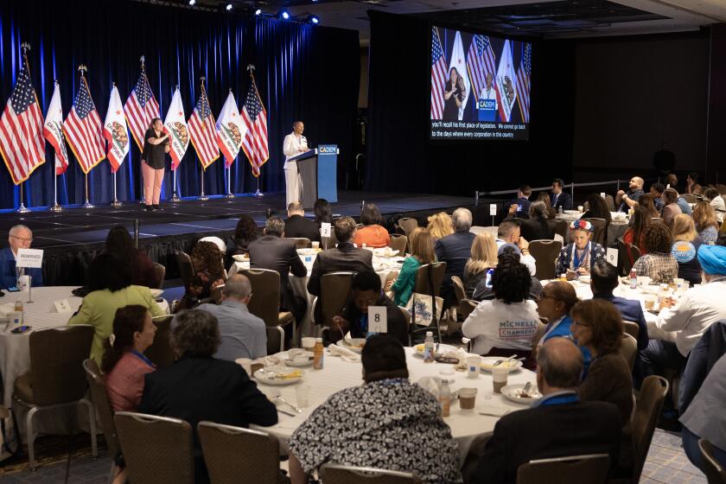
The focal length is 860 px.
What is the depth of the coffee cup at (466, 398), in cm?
400.4
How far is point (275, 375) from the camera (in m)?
4.385
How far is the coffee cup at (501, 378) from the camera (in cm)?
427.3
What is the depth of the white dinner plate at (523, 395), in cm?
417.6
